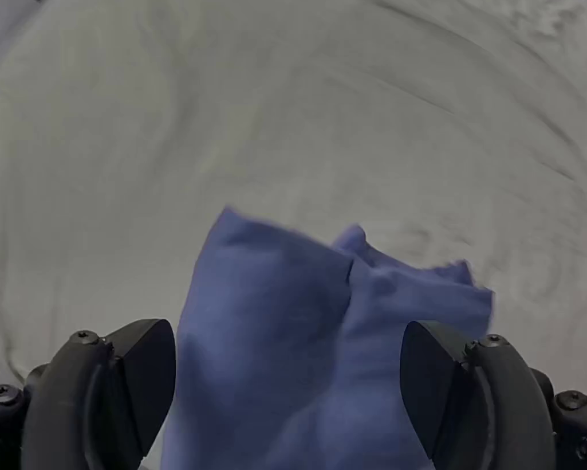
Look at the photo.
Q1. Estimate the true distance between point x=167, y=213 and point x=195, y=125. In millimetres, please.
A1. ~92 millimeters

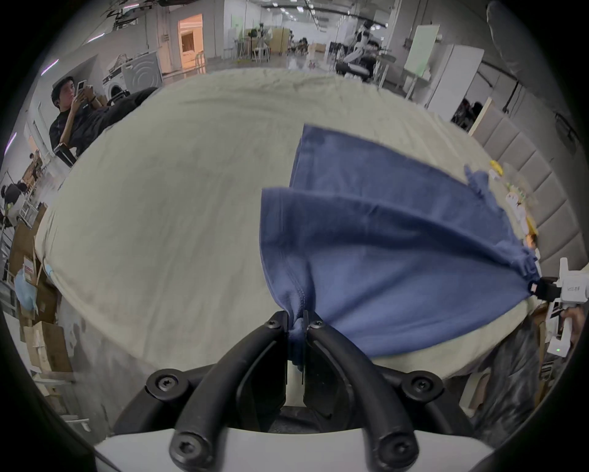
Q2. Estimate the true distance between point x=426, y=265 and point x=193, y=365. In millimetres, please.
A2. ~259 millimeters

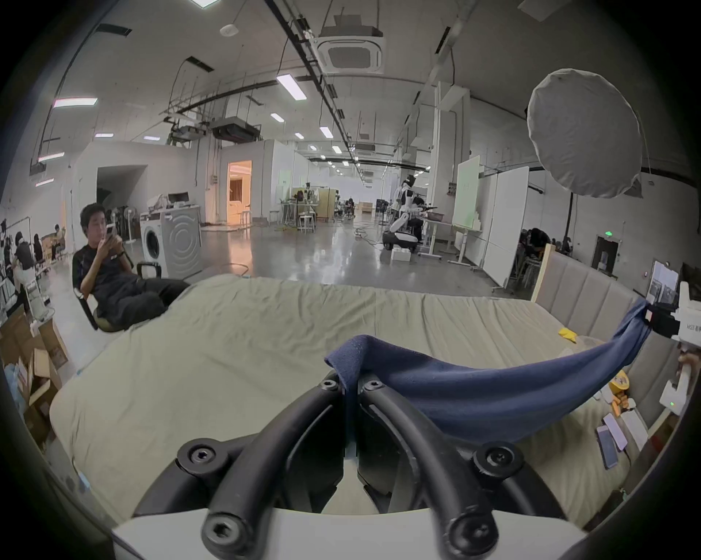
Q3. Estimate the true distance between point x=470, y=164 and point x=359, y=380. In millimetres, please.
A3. ~4470 millimeters

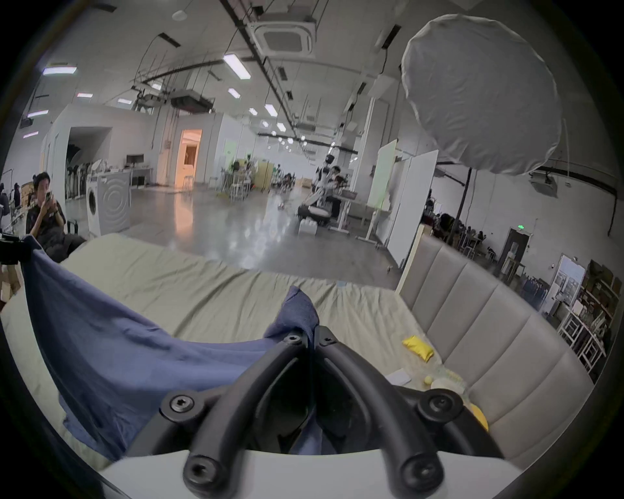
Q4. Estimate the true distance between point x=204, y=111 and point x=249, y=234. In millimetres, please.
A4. ~5982 millimeters

